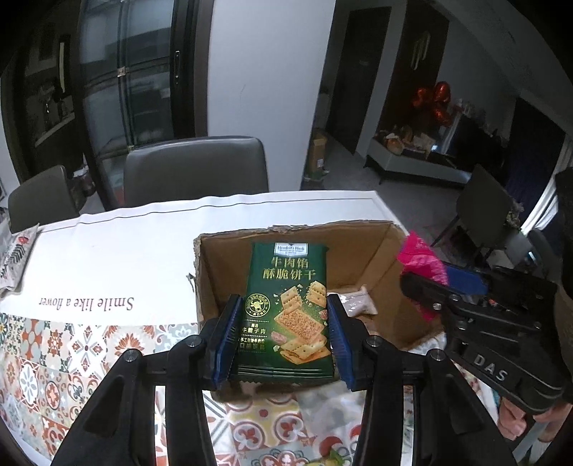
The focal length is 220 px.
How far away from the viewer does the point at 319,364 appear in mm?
95

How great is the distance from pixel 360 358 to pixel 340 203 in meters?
0.494

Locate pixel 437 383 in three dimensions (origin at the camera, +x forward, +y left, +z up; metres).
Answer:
(0.048, -0.051, -0.046)

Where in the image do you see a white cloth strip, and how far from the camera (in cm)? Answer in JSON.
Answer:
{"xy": [125, 251], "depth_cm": 35.1}

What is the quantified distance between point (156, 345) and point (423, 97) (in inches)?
108.57

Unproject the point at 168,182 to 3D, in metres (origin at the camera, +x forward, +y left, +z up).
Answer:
(0.469, 0.279, 0.150)

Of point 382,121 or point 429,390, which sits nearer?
point 429,390

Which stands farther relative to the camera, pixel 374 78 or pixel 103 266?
pixel 374 78

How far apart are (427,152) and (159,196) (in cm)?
263.4

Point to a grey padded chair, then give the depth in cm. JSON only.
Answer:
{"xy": [195, 169], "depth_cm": 47.9}

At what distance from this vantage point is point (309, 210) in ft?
1.630

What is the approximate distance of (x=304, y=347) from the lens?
0.099 metres

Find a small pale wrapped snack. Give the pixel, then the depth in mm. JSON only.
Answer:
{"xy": [358, 305], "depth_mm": 300}

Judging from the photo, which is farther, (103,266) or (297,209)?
(297,209)

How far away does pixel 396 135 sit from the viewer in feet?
6.106

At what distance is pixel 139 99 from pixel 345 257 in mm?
1332

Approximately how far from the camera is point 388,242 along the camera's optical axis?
265mm

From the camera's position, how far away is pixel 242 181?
0.520 m

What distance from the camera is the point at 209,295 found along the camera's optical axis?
8.14 inches

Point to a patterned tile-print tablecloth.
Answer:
(54, 358)

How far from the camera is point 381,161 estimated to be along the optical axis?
2046 mm

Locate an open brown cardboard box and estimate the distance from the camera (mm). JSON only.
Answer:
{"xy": [229, 247], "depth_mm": 215}
